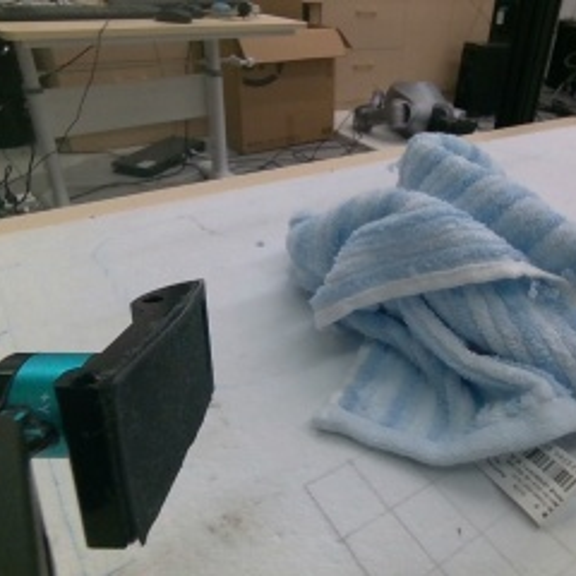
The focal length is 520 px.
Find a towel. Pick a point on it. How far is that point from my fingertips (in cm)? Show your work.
Where the fingertips would meet: pixel (392, 322), depth ≈ 11.4 cm
Towel: pixel (445, 267), depth ≈ 20.1 cm
Ahead = object depth - fingertip depth = 20.1 - 11.4 = 8.7 cm
Right of the fingertips ≈ 2.8 cm
Down from the fingertips ≈ -1.5 cm
Distance = √(ahead² + right² + down²) = √(8.7² + 2.8² + (-1.5)²) = 9.3 cm
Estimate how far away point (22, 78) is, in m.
1.488
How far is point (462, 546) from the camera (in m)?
0.169
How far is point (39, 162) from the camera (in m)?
2.028
